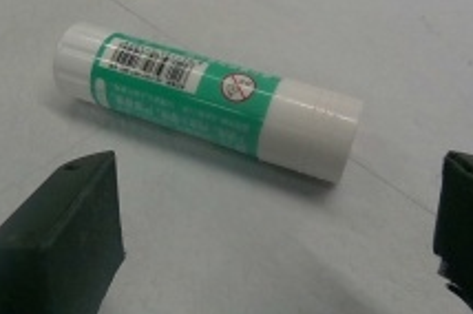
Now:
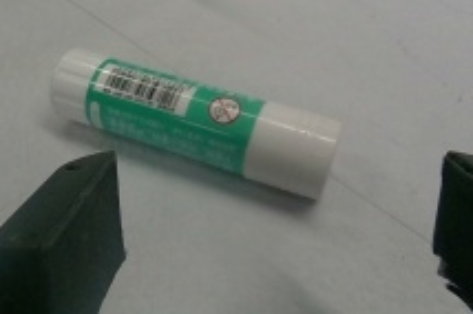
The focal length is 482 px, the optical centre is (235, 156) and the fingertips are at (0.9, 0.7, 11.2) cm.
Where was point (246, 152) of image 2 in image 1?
[260, 132]
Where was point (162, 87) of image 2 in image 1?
[171, 63]
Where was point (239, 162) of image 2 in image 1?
[253, 143]
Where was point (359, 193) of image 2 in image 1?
[380, 176]
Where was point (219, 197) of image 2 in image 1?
[232, 180]
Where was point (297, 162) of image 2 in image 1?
[315, 143]
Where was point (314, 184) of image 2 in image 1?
[333, 167]
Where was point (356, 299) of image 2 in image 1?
[378, 289]
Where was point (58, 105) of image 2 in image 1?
[62, 82]
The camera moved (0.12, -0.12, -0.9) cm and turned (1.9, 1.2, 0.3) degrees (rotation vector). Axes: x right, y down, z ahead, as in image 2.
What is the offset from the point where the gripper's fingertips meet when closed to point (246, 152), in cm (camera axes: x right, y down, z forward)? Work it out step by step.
Same point in image 1: (260, 132)
Lens distortion: small
With the camera's turn undone = (260, 132) rotated by (-1.9, -1.2, -0.3) degrees = (250, 148)
Disparity in x = 250 - 246 = 4 px, too small to triangulate
Depth ≈ 14.9 cm
Right of the camera = (x - centre x) · depth / focal length = (246 - 235) · 14.9 / 482 = 0.3 cm
Down from the camera = (y - centre y) · depth / focal length = (152 - 156) · 14.9 / 482 = -0.1 cm
Offset = (right, down, depth) - fingertips = (0.3, -0.1, 14.9) - (0.9, 0.7, 11.2) = (-0.6, -0.8, 3.7) cm
Is that point where the fingertips would close? no
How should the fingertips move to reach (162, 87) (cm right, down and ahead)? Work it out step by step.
Same point in image 1: (171, 63)
Lens distortion: small
With the camera's turn undone = (171, 63) rotated by (-1.9, -1.2, -0.3) degrees = (161, 80)
Disparity in y = 80 - 87 = -7 px, too small to triangulate
Depth ≈ 15.6 cm
Right of the camera = (x - centre x) · depth / focal length = (162 - 235) · 15.6 / 482 = -2.4 cm
Down from the camera = (y - centre y) · depth / focal length = (87 - 156) · 15.6 / 482 = -2.2 cm
Offset = (right, down, depth) - fingertips = (-2.4, -2.2, 15.6) - (0.9, 0.7, 11.2) = (-3.3, -2.9, 4.4) cm
Is that point where the fingertips would close? no
